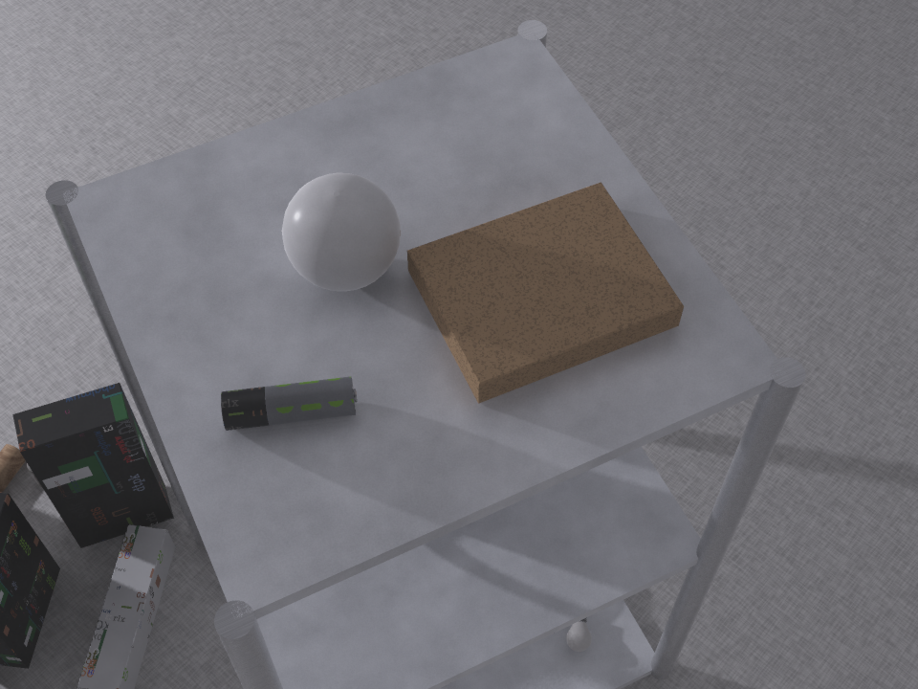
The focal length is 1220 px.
<question>Tell me the distance from the camera to the box located at (94,464). Report lengths in centimetres. Return JSON.</question>
<answer>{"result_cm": 106.2}</answer>
<question>is the spot at (395,432) closer than 36 centimeters to the camera
Return JSON.</question>
<answer>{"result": false}</answer>
<question>The battery located at (288,403) — depth, in centimetres? Return JSON.</question>
<answer>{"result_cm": 64.8}</answer>
<question>How far into the scene is the spot at (382,551), counting from the camera, in centimetres? Return JSON.</question>
<answer>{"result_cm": 62.3}</answer>
<question>Which is nearer in depth, the spot at (127,618) or the ball located at (340,232)? Return JSON.</question>
<answer>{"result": "ball located at (340,232)"}</answer>
<question>which of the spot at (519,62) and the spot at (395,314) does the camera see from farther away
Return JSON.</question>
<answer>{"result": "spot at (519,62)"}</answer>
<question>How far away from the viewer does the spot at (523,400) sit, in centimetres? Return JSON.</question>
<answer>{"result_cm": 67.1}</answer>
<question>Give me the direct distance from the battery located at (288,403) to the box located at (94,464). Report lengths in centimetres. Return JSON.</question>
<answer>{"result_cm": 47.8}</answer>
